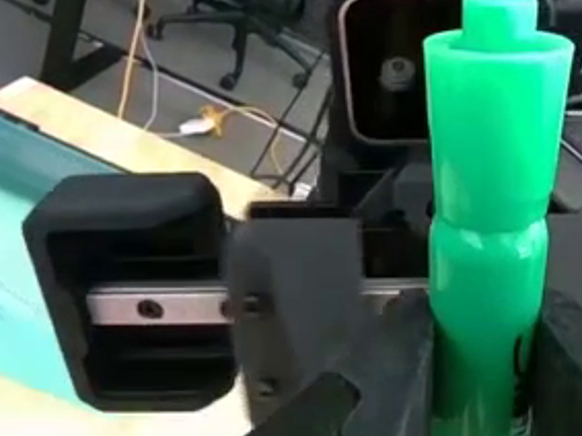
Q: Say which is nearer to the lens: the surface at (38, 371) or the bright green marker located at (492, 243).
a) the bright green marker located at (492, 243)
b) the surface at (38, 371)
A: a)
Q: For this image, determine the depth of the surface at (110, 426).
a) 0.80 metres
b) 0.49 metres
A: b)
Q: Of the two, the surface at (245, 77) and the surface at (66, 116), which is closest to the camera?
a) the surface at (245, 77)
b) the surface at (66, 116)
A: b)
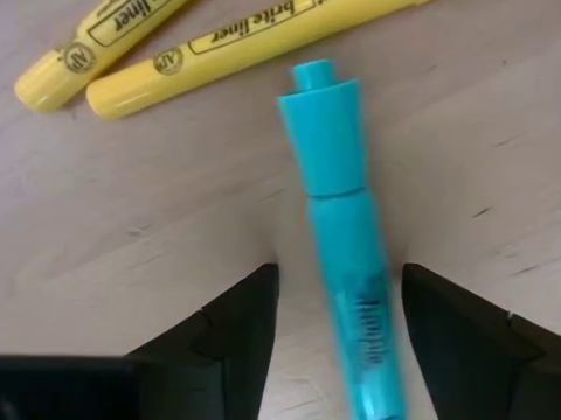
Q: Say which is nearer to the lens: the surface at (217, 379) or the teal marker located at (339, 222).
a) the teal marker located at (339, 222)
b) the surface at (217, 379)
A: b)
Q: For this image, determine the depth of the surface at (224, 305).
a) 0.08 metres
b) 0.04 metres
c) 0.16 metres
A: a)
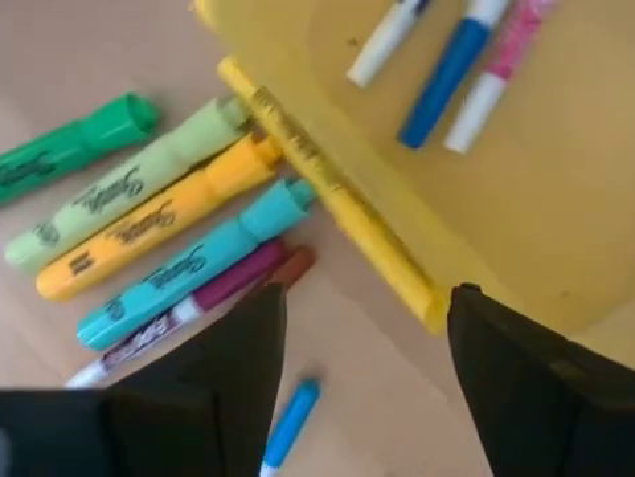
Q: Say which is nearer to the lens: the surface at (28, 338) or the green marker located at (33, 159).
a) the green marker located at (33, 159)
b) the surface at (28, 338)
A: a)
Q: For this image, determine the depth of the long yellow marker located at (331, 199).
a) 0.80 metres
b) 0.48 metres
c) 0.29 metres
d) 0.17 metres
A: d)
